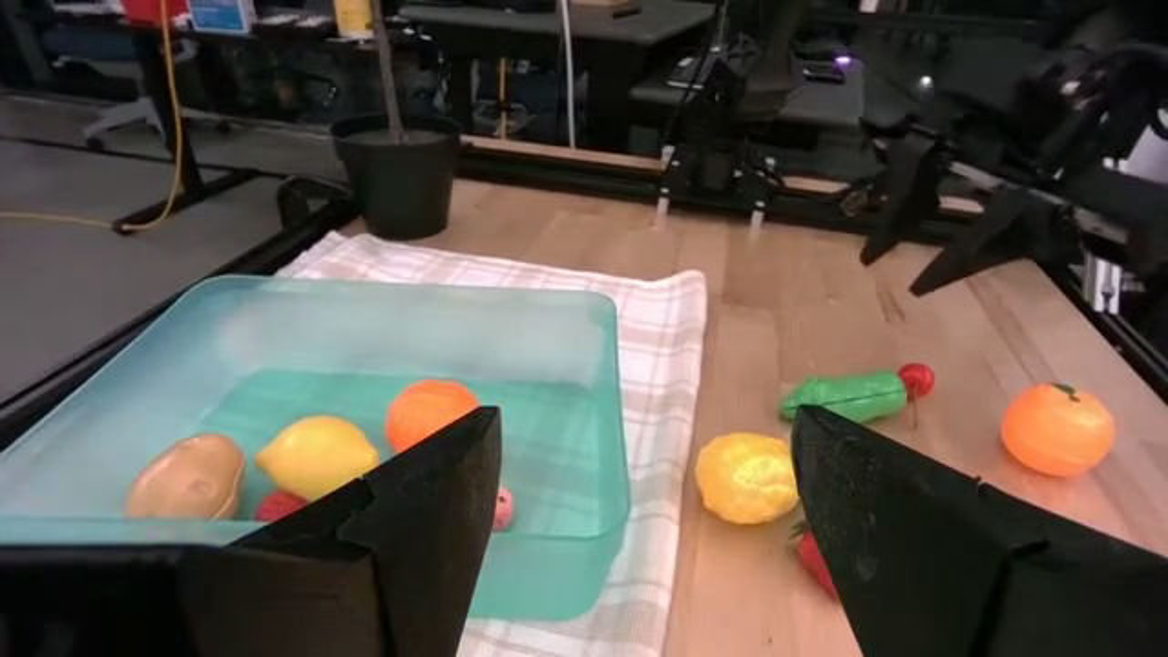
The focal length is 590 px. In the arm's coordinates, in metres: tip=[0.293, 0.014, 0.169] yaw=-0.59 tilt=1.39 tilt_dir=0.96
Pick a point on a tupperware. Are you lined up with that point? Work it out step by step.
Tupperware: pixel (329, 365)
Where the gripper would land if lowered vertically: below the picture
Offset right in the picture: about -0.171 m
Offset up in the picture: about 0.245 m
Picture right, in the arm's axes = (cos(yaw), sin(yaw)) = (cos(-0.59), sin(-0.59)) = (0.831, -0.556)
Picture up, in the arm's axes = (-sin(yaw), cos(yaw)) = (0.556, 0.831)
Move = offset right * picture right + offset up * picture up = -0.171 * (0.831, -0.556) + 0.245 * (0.556, 0.831) = (-0.006, 0.299) m
New position = tip + move = (0.293, 0.014) + (-0.006, 0.299) = (0.287, 0.313) m
Distance to move = sqrt((-0.006)^2 + 0.299^2) = 0.299 m
Lined up (within 0.02 m)? 0.299 >= 0.02, so no
